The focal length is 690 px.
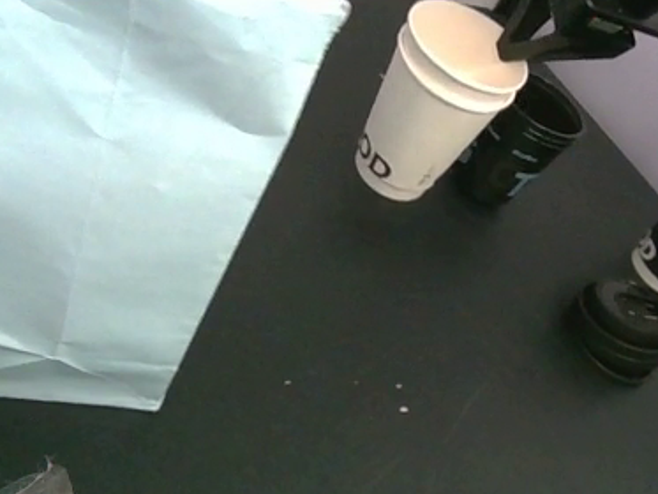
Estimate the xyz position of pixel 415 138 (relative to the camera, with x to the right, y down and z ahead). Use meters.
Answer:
(0.060, -0.074, 0.472)

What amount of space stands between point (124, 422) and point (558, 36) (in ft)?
1.089

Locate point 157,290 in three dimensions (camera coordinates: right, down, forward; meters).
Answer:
(-0.070, 0.018, 0.293)

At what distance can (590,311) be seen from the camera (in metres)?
0.545

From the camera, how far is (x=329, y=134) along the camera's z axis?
1.995 feet

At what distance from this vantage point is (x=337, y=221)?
1.774 feet

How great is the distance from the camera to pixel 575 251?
2.118ft

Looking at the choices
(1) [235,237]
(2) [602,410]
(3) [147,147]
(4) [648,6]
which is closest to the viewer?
(3) [147,147]

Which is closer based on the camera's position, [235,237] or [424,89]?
[235,237]

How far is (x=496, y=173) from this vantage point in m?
0.595

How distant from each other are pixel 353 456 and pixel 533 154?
303 mm

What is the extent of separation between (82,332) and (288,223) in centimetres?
22.7

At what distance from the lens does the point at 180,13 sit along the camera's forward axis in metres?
0.195

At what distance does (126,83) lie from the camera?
217 millimetres

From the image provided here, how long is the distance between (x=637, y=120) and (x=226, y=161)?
77.0cm

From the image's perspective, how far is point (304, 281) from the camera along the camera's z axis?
485 mm

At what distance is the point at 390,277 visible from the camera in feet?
1.714

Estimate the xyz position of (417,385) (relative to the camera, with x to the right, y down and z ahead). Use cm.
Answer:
(6.0, 9.4, 46.3)

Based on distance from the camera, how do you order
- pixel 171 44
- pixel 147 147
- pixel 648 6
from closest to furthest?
1. pixel 171 44
2. pixel 147 147
3. pixel 648 6

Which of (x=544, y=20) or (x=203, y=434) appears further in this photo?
(x=544, y=20)

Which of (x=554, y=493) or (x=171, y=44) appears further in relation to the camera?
(x=554, y=493)

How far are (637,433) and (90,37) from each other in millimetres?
484

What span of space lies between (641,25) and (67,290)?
1.112 feet
